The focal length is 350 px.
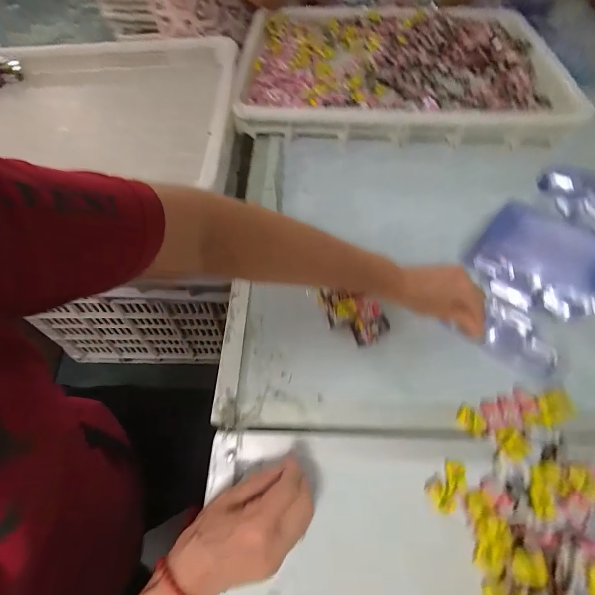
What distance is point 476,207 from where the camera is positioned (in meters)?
0.622

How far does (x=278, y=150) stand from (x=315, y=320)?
394mm

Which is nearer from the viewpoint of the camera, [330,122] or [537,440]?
[537,440]

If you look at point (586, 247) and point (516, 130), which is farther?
point (516, 130)

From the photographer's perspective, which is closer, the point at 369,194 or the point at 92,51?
the point at 369,194

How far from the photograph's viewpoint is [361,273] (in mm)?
362

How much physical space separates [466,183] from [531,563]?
0.521 metres

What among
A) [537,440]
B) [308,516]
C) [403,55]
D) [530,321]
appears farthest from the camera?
[403,55]

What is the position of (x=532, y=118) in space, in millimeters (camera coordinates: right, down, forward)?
(399, -306, 595)

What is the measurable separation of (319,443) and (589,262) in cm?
40.2

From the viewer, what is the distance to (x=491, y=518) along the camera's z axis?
323mm

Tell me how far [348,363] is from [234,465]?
0.164 meters

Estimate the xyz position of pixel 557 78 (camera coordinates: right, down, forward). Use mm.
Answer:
(511, -433, 685)

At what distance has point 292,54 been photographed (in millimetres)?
766

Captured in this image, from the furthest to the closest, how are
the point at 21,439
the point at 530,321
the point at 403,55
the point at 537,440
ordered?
the point at 403,55, the point at 530,321, the point at 537,440, the point at 21,439

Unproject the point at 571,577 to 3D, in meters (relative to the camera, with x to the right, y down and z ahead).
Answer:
(0.215, 0.220, 0.294)

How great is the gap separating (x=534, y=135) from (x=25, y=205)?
750 mm

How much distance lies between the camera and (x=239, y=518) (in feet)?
0.912

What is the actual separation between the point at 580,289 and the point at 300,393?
0.367 metres

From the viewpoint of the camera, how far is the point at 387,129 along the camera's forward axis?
627 millimetres

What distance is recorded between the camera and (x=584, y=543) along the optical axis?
1.003ft

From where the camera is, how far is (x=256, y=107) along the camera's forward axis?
1.974ft

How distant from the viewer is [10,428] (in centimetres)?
21.6
